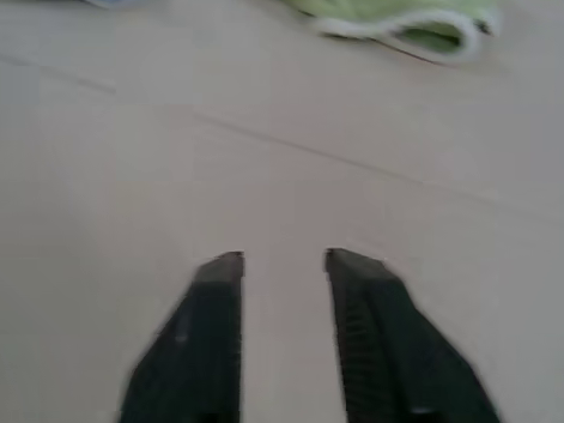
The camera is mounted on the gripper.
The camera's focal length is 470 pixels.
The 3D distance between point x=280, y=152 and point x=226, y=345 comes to 20.0 cm.
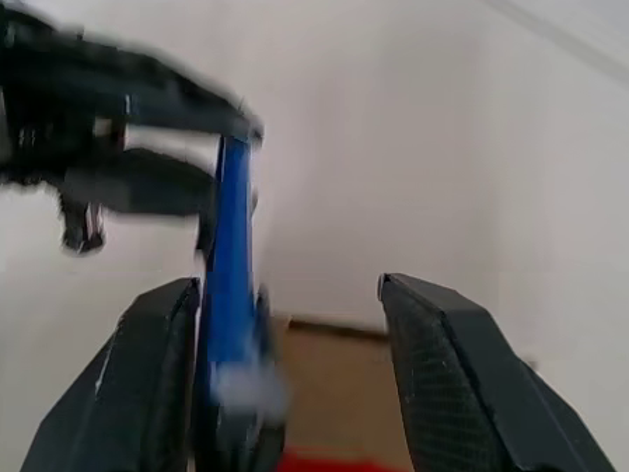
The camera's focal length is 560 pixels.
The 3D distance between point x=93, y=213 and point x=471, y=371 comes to 14.9 cm.
